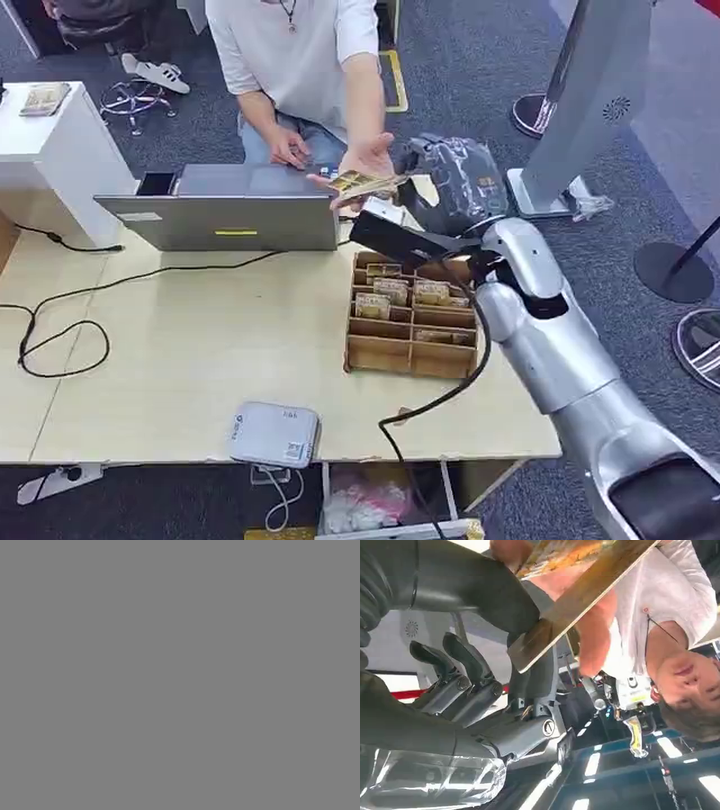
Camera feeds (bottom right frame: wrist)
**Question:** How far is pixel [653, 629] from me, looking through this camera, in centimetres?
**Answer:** roughly 77.0 cm

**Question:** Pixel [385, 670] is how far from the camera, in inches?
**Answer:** roughly 79.3 in

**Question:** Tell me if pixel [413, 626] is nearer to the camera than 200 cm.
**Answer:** yep

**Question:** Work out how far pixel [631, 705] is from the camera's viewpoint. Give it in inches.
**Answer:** roughly 64.4 in

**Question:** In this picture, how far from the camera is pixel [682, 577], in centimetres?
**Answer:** roughly 75.5 cm

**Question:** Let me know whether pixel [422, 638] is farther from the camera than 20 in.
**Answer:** yep

